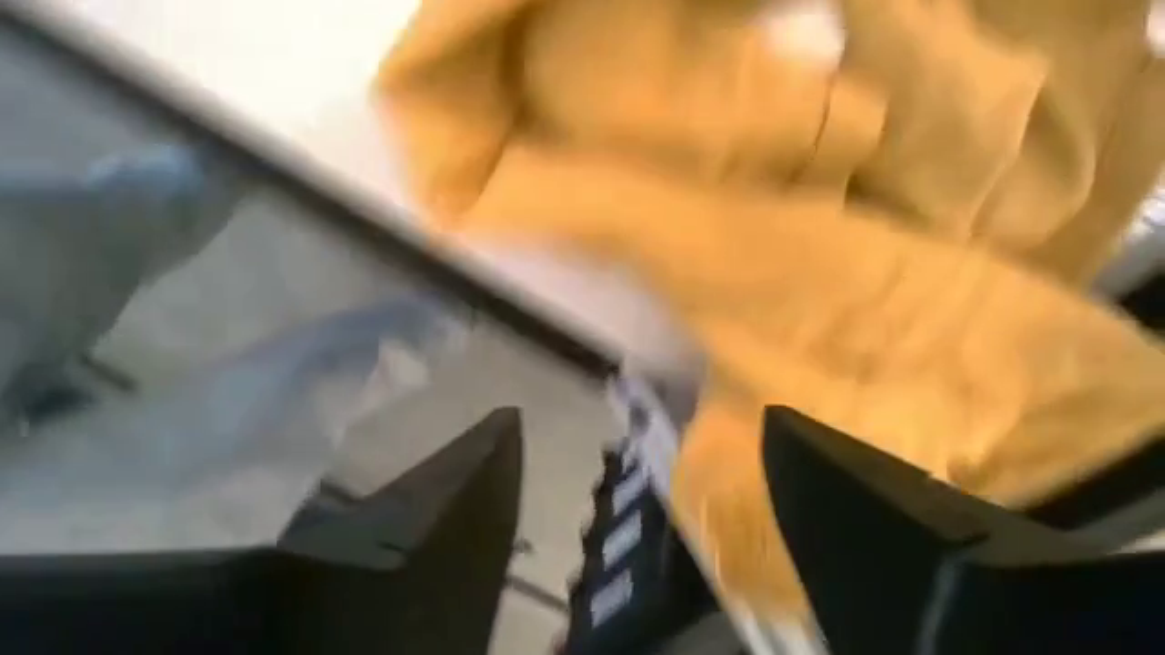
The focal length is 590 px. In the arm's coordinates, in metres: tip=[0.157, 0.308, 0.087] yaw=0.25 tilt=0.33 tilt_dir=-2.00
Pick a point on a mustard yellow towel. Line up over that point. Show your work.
Mustard yellow towel: pixel (856, 273)
Where the gripper would land: (684, 248)
Offset right in the image ≈ 0.049 m
Offset up in the image ≈ -0.005 m
Image right, in the arm's axes = (cos(yaw), sin(yaw)) = (cos(0.25), sin(0.25)) = (0.969, 0.247)
Image up, in the arm's axes = (-sin(yaw), cos(yaw)) = (-0.247, 0.969)
Move = offset right × image right + offset up × image up = 0.049 × (0.969, 0.247) + (-0.005) × (-0.247, 0.969) = (0.049, 0.007) m
Target = tip + move = (0.157, 0.308) + (0.049, 0.007) = (0.206, 0.315) m
Length of the move = √(0.049² + 0.007²) = 0.049 m
Lined up to begin with (within 0.02 m)? 0.049 ≥ 0.02, so no
